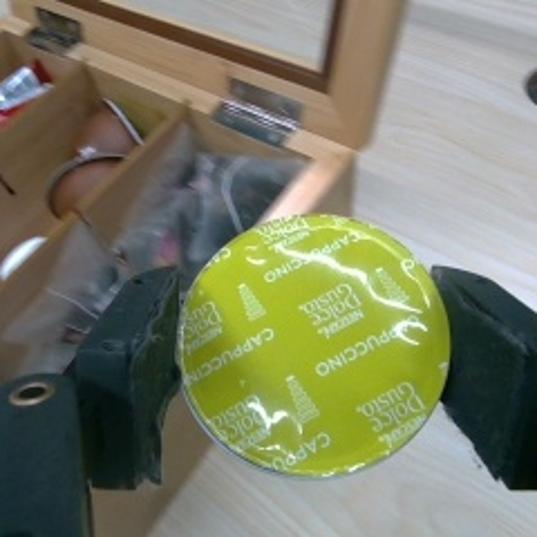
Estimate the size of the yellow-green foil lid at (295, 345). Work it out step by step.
Real span ≈ 4.9 cm
Opposite edges: (180, 345), (448, 345)
Apparent span = 448 - 180 = 268 px
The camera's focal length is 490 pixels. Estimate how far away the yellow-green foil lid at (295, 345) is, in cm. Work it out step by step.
Distance = focal length · real span / apparent span = 490 · 4.9 / 268 = 9.0 cm
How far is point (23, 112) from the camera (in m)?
0.228
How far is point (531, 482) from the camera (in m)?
0.073
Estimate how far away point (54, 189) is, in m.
0.227
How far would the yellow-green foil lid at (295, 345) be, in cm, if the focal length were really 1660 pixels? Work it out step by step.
Distance = focal length · real span / apparent span = 1660 · 4.9 / 268 = 30.4 cm
